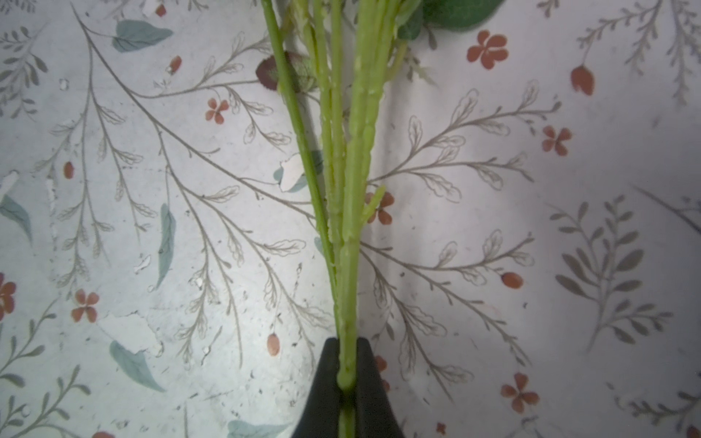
> Less than 4.8 cm between the lens and the point at x=413, y=143? Format: JSON
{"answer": false}
> What is the depth value of the point at x=477, y=111, in centimetres? Format: JSON
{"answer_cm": 10.4}
> the camera and the point at x=509, y=231 less than 20 cm apart? Format: JSON
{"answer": true}
> which is nearer, the point at x=543, y=358 or the point at x=167, y=68
Format: JSON
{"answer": "point at x=543, y=358"}
